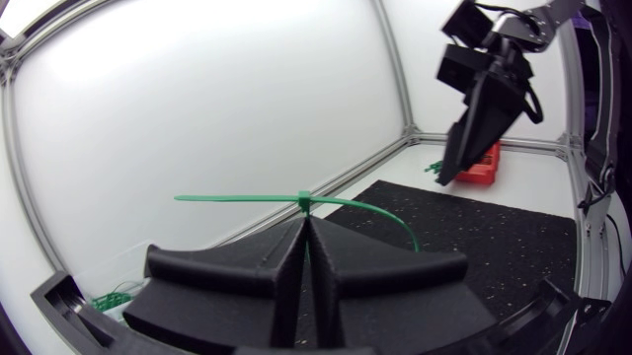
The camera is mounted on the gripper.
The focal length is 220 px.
Of pixel (152,31) and pixel (389,19), the one sitting further away is pixel (389,19).
The camera is separated from pixel (342,129) by 731 millimetres.
Checking pixel (172,85) against pixel (474,289), the farther from the camera turns out to be pixel (172,85).
The distance separating pixel (342,76) and pixel (415,291) is roughly 750 millimetres.
The real-world distance between pixel (342,129) and pixel (389,19) is approximately 538 millimetres.
